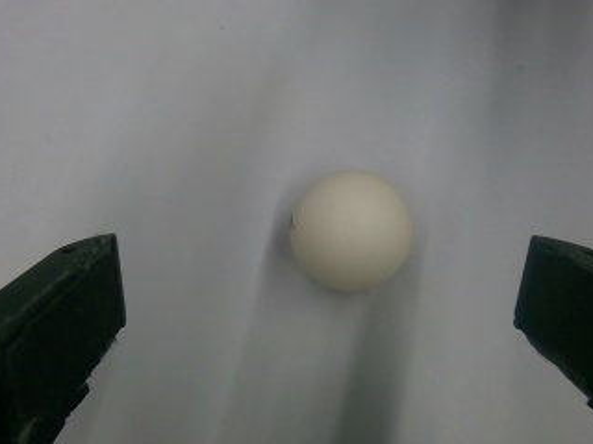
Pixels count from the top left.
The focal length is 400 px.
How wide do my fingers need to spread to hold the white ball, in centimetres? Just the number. 3.9
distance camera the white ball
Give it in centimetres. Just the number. 12.1
